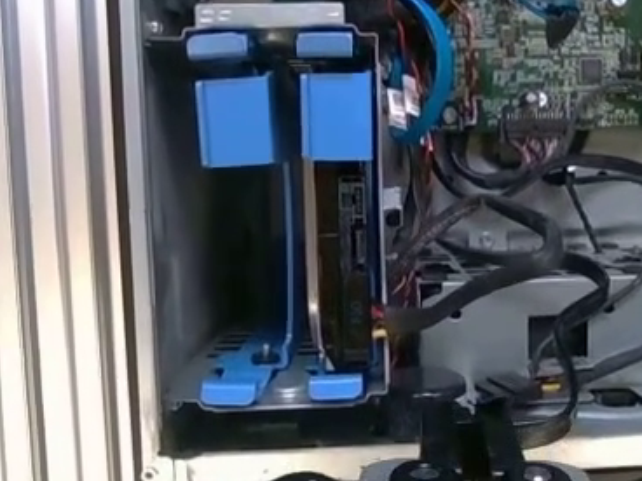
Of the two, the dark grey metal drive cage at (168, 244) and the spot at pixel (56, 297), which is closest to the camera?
The closer one is the dark grey metal drive cage at (168, 244).
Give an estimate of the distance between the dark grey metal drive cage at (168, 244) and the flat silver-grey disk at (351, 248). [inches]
Close to 2.5 inches.
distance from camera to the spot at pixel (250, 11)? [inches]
Roughly 8.1 inches from the viewpoint.
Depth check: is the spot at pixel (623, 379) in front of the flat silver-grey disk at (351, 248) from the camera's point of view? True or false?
False.
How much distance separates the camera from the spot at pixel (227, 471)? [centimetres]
I'd say 20.6 centimetres.
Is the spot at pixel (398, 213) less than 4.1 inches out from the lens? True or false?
False.
